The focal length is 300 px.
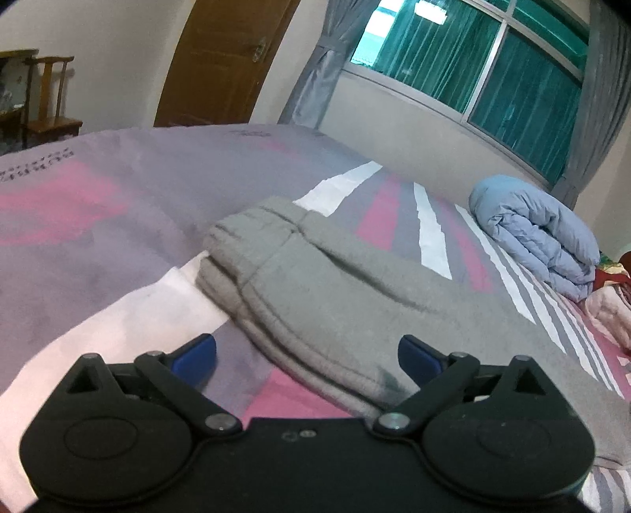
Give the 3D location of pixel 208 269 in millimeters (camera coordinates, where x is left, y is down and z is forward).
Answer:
(68, 1, 190)

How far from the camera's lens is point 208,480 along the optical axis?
41mm

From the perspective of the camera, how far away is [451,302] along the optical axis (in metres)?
0.286

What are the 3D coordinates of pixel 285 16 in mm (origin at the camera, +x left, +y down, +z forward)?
(150, -1592, 1348)

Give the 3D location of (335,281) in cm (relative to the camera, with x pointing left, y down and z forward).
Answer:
(-2.0, 1.0, 22.4)

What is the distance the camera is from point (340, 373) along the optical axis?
158 millimetres

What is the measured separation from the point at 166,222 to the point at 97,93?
6.464ft

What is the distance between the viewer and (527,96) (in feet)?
4.377

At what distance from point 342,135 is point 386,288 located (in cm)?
162.5

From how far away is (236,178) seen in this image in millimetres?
389

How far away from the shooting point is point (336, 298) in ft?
0.689

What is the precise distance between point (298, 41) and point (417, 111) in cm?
86.2

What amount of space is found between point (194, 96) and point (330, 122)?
1.007 meters

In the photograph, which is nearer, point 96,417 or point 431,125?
point 96,417

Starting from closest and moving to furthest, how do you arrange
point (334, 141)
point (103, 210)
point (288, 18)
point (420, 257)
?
point (103, 210) < point (420, 257) < point (334, 141) < point (288, 18)

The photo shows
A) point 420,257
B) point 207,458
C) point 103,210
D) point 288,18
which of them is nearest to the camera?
point 207,458

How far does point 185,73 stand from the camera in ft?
5.394

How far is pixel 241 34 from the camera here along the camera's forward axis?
1.447 meters

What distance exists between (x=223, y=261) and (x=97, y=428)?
14.1cm

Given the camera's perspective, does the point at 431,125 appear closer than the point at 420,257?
No

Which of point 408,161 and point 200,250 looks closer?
point 200,250

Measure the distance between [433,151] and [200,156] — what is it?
60.79 inches

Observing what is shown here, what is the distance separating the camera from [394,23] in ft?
4.906
